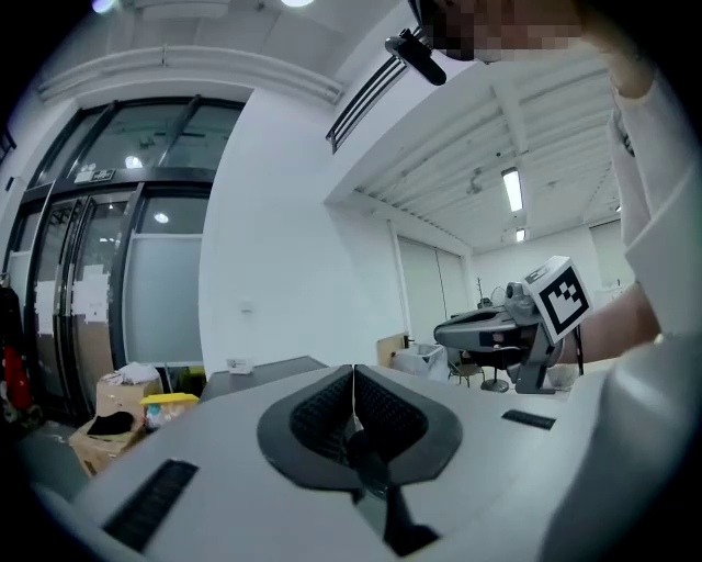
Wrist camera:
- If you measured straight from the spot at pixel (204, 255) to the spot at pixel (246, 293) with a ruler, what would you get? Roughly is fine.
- 0.5 meters
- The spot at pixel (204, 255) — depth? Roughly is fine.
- 1.1 meters
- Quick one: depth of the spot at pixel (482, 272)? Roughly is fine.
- 5.2 meters
